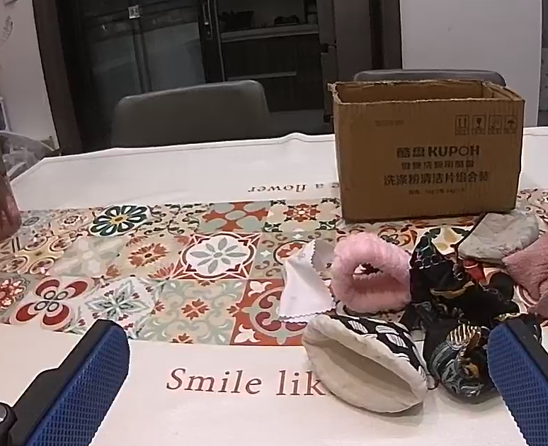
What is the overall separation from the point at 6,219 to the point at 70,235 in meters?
0.141

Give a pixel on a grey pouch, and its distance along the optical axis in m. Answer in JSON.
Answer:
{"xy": [501, 235], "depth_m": 0.440}

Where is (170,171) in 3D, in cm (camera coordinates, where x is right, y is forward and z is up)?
(-19.2, 78.5, 9.4)

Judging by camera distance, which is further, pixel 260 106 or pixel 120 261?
pixel 260 106

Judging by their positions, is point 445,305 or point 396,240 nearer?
point 445,305

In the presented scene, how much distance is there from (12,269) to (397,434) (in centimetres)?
52.6

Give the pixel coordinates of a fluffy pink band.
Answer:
(370,274)

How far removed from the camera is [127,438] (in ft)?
0.961

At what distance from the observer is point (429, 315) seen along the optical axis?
0.342 meters

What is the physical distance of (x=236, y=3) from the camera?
11.608ft

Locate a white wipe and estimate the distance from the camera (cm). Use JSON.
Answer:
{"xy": [306, 285], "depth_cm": 42.5}

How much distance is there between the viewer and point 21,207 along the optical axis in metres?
0.729

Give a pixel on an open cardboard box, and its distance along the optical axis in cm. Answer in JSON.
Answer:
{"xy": [427, 150], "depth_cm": 48.1}

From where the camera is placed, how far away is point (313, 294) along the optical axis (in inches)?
16.46

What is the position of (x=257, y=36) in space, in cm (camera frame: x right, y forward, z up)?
(-15.4, 333.3, 151.5)

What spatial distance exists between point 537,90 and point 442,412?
1667mm

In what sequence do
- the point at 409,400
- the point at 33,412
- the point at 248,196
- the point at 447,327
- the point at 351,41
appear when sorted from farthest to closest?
the point at 351,41
the point at 248,196
the point at 447,327
the point at 409,400
the point at 33,412

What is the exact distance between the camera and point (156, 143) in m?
0.951

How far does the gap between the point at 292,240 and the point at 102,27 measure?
66.55 inches

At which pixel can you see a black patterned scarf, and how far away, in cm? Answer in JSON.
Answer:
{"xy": [462, 306], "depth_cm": 32.0}

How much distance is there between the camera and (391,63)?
5.039 ft

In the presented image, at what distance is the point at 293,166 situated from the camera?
735mm
